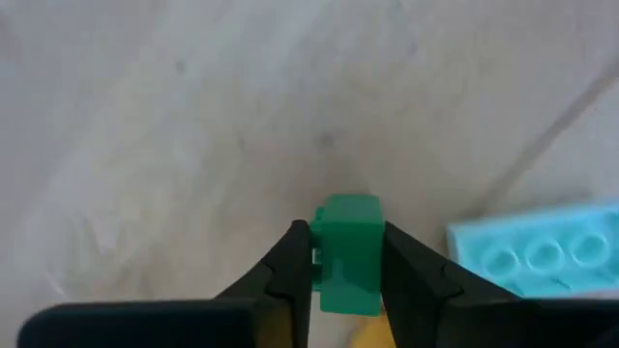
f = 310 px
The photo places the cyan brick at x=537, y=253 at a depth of 12.5 centimetres.
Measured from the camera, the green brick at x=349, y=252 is 9.4 centimetres away.
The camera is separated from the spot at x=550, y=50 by 11.7 centimetres.
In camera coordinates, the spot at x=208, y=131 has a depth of 12.9 centimetres.
